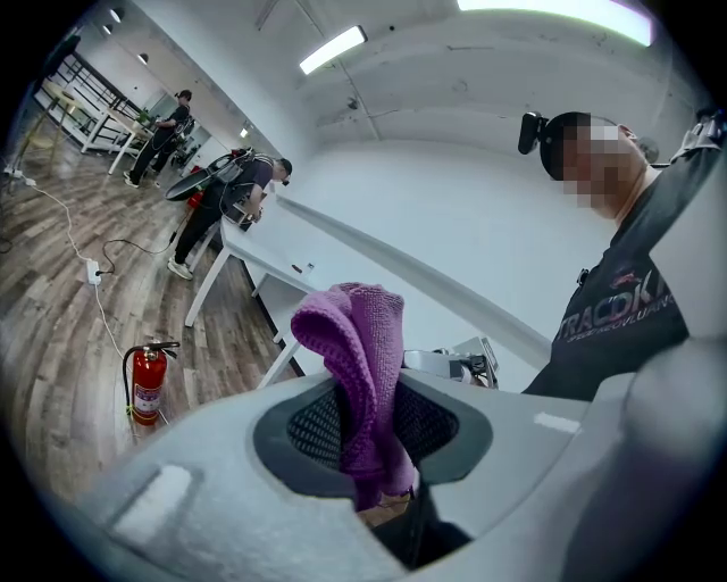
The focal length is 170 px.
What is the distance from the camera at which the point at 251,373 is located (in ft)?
3.38

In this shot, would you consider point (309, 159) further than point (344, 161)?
Yes

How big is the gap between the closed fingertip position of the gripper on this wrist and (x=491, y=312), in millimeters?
1159

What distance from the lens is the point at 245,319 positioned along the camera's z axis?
1516 mm

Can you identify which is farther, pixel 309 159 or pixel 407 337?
pixel 309 159

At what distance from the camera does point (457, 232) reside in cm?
115.9

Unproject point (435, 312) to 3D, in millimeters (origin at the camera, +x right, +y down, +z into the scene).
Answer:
(469, 167, 1127)

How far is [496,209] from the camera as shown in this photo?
108.0 centimetres

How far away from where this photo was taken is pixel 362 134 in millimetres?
2167

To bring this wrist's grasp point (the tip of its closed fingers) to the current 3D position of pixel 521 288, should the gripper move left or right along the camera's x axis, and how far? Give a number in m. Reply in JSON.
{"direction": "right", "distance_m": 0.946}

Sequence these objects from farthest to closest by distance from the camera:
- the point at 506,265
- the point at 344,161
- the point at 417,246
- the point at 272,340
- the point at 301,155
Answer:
the point at 301,155
the point at 344,161
the point at 272,340
the point at 417,246
the point at 506,265

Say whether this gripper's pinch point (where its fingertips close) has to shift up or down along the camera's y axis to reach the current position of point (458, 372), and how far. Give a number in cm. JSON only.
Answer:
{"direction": "down", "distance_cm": 4.0}

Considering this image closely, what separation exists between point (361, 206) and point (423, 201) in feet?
2.03

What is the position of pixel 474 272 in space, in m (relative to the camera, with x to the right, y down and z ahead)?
(0.696, -0.100, 1.015)

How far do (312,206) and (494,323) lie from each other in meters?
2.26

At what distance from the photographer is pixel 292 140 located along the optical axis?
99.52 inches

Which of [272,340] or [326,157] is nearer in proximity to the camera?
[272,340]

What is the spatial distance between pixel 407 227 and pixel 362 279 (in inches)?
22.23

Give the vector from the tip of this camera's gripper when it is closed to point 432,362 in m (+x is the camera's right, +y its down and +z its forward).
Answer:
(0.058, 0.023, 0.052)

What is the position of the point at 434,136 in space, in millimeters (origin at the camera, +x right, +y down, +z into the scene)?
(795, -1778, 1572)

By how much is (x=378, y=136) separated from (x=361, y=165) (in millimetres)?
642

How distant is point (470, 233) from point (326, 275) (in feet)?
4.27

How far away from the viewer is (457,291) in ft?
3.60

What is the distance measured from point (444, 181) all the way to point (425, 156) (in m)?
0.53

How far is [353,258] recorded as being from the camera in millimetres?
1602

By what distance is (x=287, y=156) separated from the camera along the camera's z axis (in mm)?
2667

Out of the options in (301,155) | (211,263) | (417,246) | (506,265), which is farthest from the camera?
(301,155)
